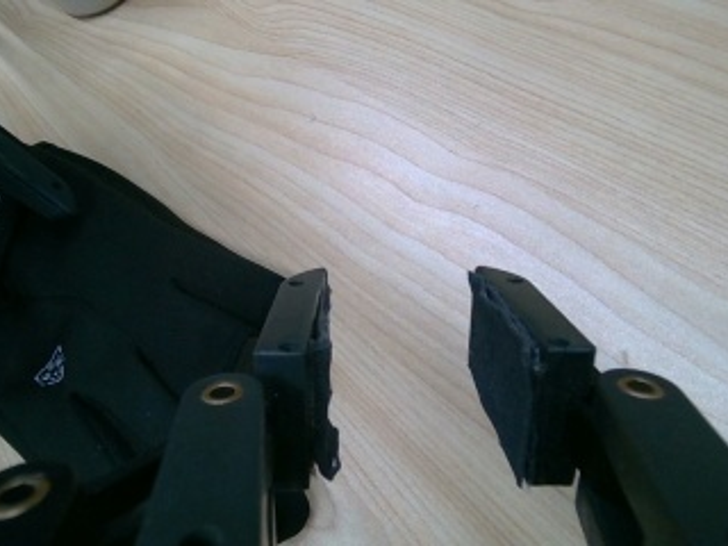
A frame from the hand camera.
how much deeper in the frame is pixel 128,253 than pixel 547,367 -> 13.7cm
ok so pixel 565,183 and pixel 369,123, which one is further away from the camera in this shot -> Pixel 369,123
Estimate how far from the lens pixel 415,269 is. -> 19.1cm
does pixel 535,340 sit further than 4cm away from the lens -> Yes
